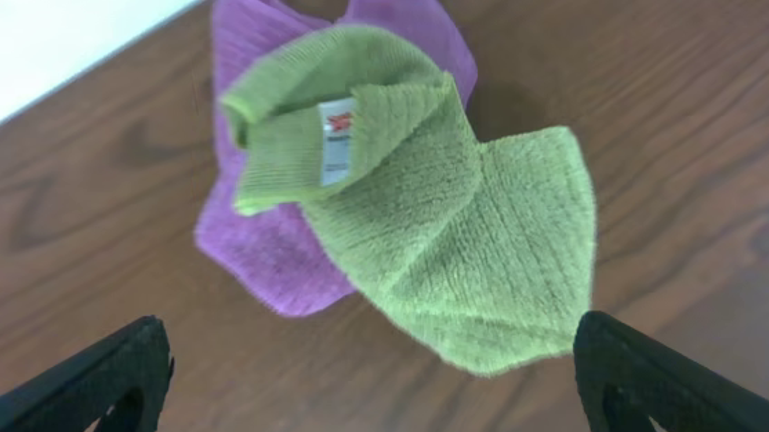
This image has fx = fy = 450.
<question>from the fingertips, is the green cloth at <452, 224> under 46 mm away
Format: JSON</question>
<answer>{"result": false}</answer>
